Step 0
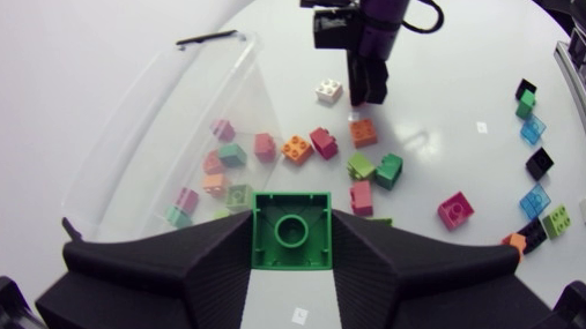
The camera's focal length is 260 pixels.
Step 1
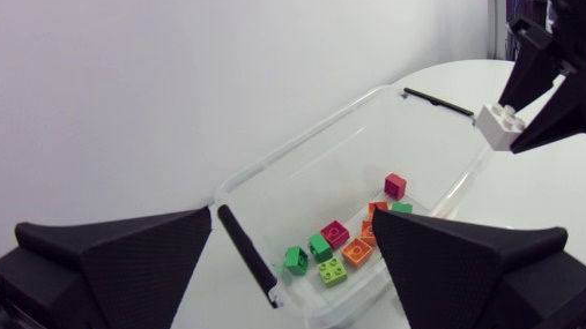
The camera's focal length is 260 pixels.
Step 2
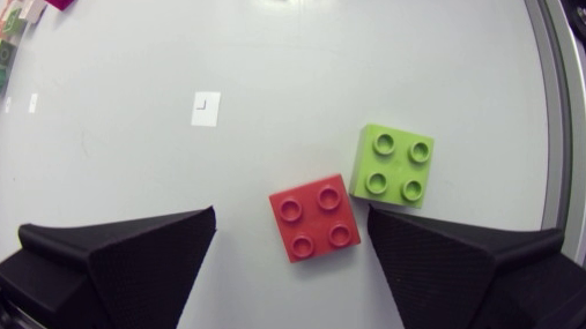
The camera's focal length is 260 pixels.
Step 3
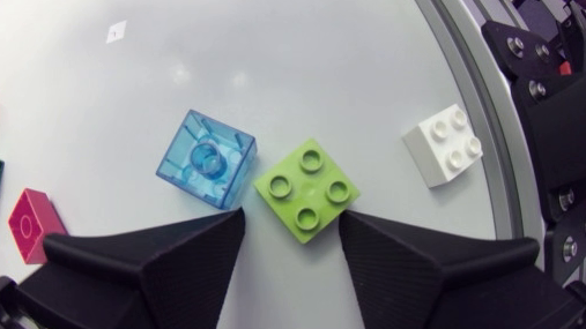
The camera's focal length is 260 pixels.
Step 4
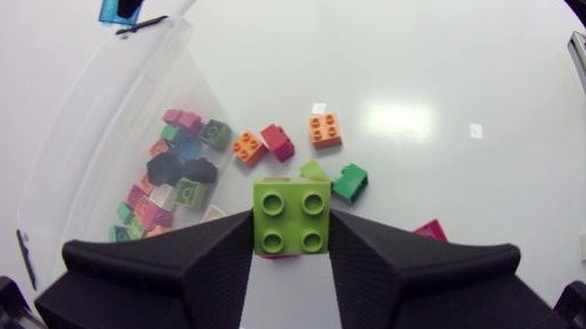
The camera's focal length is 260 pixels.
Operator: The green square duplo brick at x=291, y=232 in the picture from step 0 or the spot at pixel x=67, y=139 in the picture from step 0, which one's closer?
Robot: Pretty sure it's the green square duplo brick at x=291, y=232 in the picture from step 0.
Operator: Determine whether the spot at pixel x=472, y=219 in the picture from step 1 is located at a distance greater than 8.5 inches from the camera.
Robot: yep
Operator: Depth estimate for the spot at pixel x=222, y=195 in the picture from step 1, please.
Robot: I'd estimate 10.4 inches.
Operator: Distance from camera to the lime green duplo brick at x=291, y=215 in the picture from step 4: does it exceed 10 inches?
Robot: nope
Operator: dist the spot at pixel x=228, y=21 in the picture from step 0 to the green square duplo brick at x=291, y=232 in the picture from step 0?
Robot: Close to 32.9 inches.
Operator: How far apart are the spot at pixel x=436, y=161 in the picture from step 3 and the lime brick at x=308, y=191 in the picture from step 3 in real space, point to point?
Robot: Looks like 2.5 inches.
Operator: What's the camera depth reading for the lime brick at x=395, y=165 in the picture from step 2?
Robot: About 4.0 inches.
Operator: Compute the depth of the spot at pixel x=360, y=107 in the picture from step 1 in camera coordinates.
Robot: Roughly 13.4 inches.
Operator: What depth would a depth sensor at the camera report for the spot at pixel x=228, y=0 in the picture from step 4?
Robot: About 20.6 inches from the camera.
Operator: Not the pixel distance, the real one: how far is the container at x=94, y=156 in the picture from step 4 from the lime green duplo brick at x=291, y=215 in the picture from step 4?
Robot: Best guess: 6.0 inches.
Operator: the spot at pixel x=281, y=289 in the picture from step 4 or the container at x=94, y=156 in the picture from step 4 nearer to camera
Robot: Should be the container at x=94, y=156 in the picture from step 4.
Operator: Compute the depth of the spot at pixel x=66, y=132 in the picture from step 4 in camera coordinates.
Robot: Its depth is about 9.3 inches.
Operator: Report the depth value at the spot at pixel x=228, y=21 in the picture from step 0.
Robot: It's roughly 29.3 inches from the lens.
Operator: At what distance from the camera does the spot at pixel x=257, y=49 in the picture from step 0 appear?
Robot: The spot at pixel x=257, y=49 in the picture from step 0 sits about 9.7 inches away.
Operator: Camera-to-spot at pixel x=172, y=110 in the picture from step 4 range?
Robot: Depth: 8.5 inches.
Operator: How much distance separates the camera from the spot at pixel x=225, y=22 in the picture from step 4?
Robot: I'd say 18.8 inches.
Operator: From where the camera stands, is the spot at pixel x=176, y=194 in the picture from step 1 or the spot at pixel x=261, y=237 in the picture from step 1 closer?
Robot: It's the spot at pixel x=261, y=237 in the picture from step 1.
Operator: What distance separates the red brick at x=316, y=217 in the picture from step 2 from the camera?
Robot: Roughly 4.2 inches.
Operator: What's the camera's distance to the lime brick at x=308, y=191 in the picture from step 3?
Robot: I'd say 4.0 inches.
